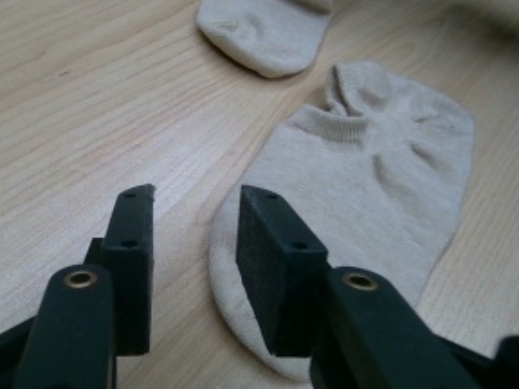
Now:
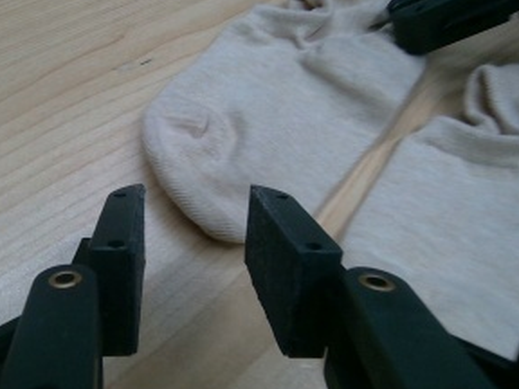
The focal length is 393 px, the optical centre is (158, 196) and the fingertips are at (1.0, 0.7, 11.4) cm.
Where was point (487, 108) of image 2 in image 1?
[340, 97]
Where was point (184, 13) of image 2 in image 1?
[99, 30]
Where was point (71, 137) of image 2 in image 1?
out of view
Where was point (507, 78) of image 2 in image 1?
[354, 72]
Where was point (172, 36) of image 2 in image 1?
[87, 51]
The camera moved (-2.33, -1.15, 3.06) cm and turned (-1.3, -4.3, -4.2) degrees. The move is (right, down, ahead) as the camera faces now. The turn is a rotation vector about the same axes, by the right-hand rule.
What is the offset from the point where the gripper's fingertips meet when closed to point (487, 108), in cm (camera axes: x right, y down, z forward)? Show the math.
In image 1: (340, 97)
Lens distortion: small
Corrected for the turn = (340, 97) rotated by (1.3, 4.3, 4.2) degrees = (386, 99)
Disparity in x = 386 - 487 = -101 px
Pixels from centre = 386 - 158 = 228 px
Depth = (focal length * move right - pixels from centre * move ahead) / disparity = (393 * (-2.33) - 228 * 3.06) / (-101) = (-915.69 - 697.68) / (-101) = -1613.37 / (-101) = 16.0 cm
Right of the camera: about 13.6 cm
Down from the camera: about -3.6 cm
Offset = (right, down, depth) - fingertips = (13.6, -3.6, 16.0) - (1.0, 0.7, 11.4) = (12.6, -4.3, 4.6) cm
If I closed now, would that point be between the fingertips? no
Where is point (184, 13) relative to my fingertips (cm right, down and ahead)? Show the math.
In image 1: (99, 30)
Lens distortion: small
Corrected for the turn = (99, 30) rotated by (1.3, 4.3, 4.2) degrees = (141, 18)
Disparity in x = 141 - 184 = -43 px
Pixels from centre = 141 - 158 = -17 px
Depth = (focal length * move right - pixels from centre * move ahead) / disparity = (393 * (-2.33) - (-17) * 3.06) / (-43) = (-915.69 - (-52.02)) / (-43) = -863.67 / (-43) = 20.1 cm
Right of the camera = (x - centre x) * depth / focal length = (184 - 158) * 20.1 / 393 = 1.3 cm
Down from the camera = (y - centre y) * depth / focal length = (13 - 196) * 20.1 / 393 = -9.4 cm
Offset = (right, down, depth) - fingertips = (1.3, -9.4, 20.1) - (1.0, 0.7, 11.4) = (0.3, -10.1, 8.7) cm
If I closed now, would that point be between the fingertips? no
